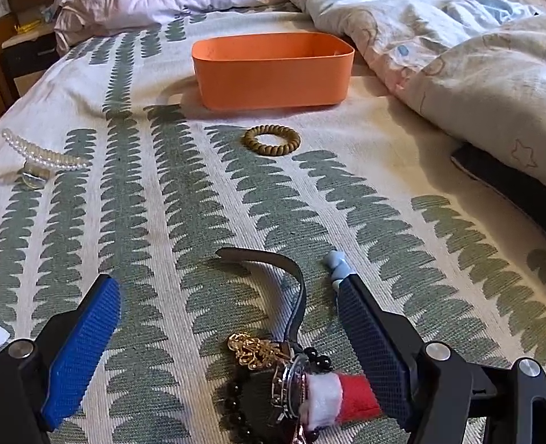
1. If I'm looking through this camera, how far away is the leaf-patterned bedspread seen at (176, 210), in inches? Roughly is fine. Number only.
11
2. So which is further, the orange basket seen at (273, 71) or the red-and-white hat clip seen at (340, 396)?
orange basket
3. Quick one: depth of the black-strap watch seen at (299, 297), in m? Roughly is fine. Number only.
0.22
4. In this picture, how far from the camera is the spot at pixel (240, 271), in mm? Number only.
237
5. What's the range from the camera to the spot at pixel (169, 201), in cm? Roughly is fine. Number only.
30
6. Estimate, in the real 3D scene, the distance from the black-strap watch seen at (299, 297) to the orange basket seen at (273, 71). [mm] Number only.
258
